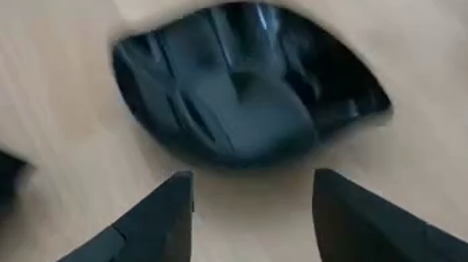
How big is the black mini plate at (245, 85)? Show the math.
Actual size ≈ 8.3 cm
Edges: (142, 124), (343, 46)
Size in pixels = √((343 − 142)² + (124 − 46)²) = 216 px
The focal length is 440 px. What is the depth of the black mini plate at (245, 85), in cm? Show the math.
Depth = focal length × actual size ÷ size in pixels = 440 × 8.3 ÷ 216 = 16.9 cm
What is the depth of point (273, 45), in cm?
17.0
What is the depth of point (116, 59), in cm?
17.0
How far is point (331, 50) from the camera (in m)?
0.168
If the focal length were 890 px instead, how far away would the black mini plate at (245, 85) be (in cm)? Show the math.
Depth = focal length × actual size ÷ size in pixels = 890 × 8.3 ÷ 216 = 34.2 cm
